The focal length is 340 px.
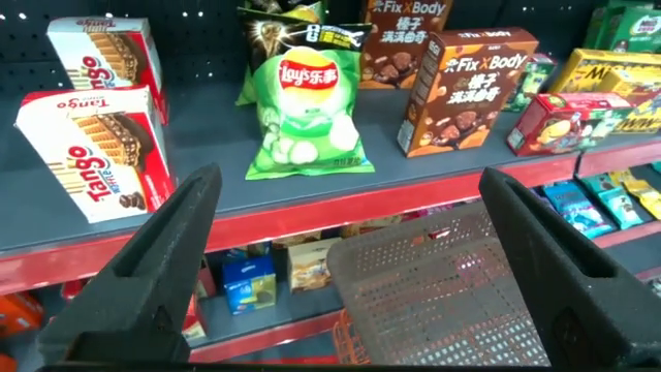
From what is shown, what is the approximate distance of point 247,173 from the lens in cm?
44.8

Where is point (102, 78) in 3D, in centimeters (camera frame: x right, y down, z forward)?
(-28.6, -13.7, 42.8)

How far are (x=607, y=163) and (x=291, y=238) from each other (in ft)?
2.206

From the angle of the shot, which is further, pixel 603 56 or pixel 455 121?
pixel 603 56

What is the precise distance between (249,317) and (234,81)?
1.710ft

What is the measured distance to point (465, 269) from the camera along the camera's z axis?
56.2 cm

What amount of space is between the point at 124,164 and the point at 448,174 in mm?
412

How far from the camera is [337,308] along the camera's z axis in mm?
813

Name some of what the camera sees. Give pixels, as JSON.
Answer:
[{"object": "mesh cart", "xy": [434, 284]}]

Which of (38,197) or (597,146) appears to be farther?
(597,146)

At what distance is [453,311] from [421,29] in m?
0.452

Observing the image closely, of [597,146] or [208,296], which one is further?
[208,296]

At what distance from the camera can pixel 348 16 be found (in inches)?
23.16

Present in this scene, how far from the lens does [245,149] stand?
19.09 inches

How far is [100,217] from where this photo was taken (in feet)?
1.221

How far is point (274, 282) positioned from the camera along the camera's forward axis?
2.368 ft

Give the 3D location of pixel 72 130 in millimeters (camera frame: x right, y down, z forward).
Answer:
(-219, -47, 289)

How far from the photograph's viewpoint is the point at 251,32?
1.382 feet
